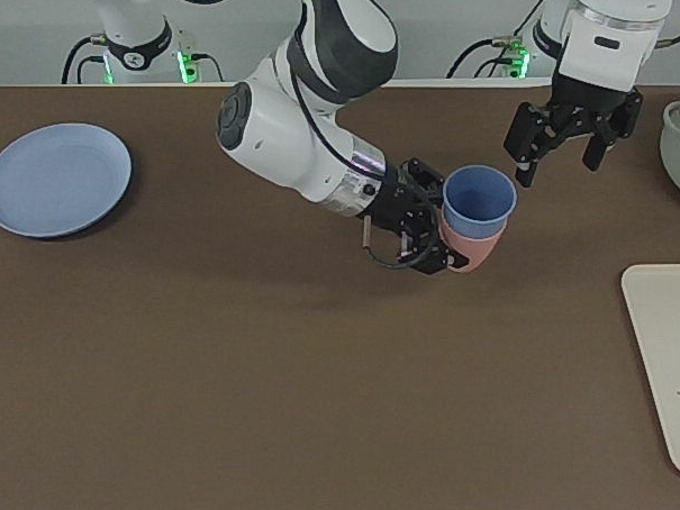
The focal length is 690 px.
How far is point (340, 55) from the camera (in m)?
0.678
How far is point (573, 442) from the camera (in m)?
0.878
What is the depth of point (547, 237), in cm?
106.0
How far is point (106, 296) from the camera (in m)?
0.988
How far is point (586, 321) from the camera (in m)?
0.977
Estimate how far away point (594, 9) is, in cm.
60.9
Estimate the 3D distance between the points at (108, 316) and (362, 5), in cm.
56.9
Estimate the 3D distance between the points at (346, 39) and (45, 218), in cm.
62.5
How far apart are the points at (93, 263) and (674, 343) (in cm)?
83.6
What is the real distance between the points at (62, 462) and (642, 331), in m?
0.780
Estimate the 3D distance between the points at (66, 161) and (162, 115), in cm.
17.7
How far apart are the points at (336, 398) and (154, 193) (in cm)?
44.8
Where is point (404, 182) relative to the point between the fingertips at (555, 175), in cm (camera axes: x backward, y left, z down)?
-0.6, 17.1, 0.7
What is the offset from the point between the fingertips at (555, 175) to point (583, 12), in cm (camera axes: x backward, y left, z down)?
16.6, 2.3, -13.5
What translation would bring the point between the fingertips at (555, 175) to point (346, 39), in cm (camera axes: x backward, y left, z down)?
10.5, 23.5, -12.6
